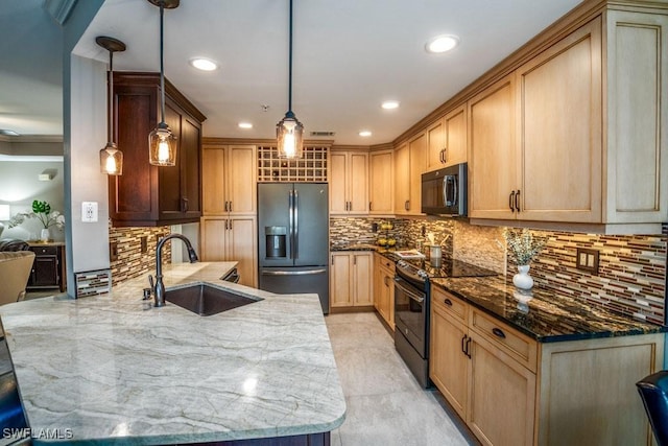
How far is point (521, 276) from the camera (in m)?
1.859
